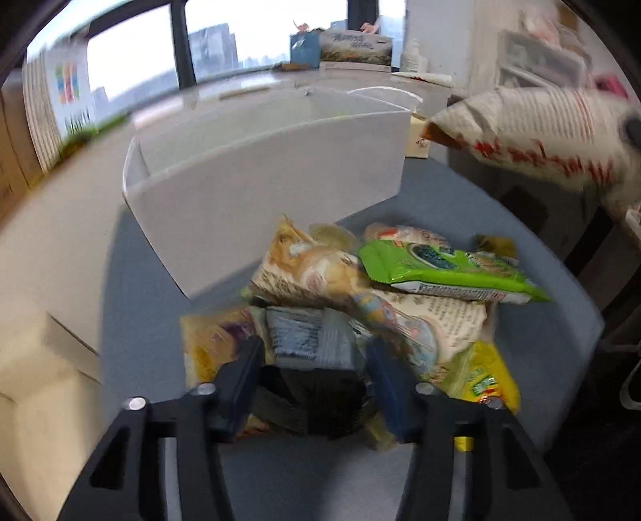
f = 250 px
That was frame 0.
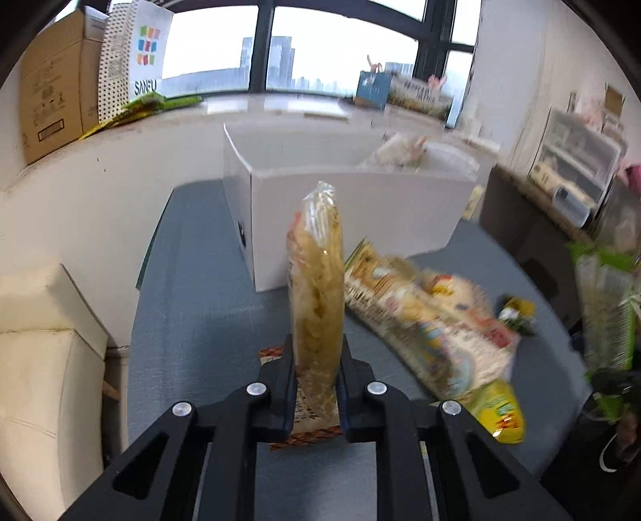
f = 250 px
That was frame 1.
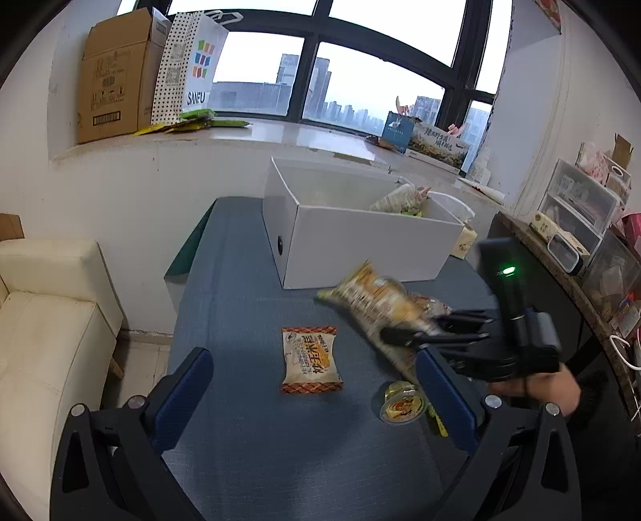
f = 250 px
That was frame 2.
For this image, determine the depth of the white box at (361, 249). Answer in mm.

308 mm

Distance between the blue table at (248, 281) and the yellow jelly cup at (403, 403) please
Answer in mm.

235 mm

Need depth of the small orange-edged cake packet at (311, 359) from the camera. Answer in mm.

228 mm

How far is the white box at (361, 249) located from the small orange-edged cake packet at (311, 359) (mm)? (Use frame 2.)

153 mm

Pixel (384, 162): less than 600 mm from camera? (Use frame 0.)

yes

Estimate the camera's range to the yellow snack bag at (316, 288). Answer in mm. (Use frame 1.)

78 mm

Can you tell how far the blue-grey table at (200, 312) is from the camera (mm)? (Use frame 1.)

208 mm

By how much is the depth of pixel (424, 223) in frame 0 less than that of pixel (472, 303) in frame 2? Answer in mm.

124 mm

